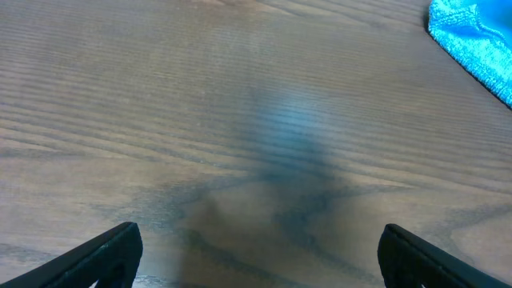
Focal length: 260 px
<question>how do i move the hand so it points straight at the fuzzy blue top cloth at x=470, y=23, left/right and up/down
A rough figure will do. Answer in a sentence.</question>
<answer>In the wrist camera view, aligning the jaws with the fuzzy blue top cloth at x=470, y=23 takes a move of 0.23 meters to the right and 0.07 meters up.</answer>
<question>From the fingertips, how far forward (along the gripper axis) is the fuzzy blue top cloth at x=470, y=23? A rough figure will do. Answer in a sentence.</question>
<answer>Depth-wise, along the approach, the fuzzy blue top cloth at x=470, y=23 lies in front of the fingers by 0.24 meters.</answer>
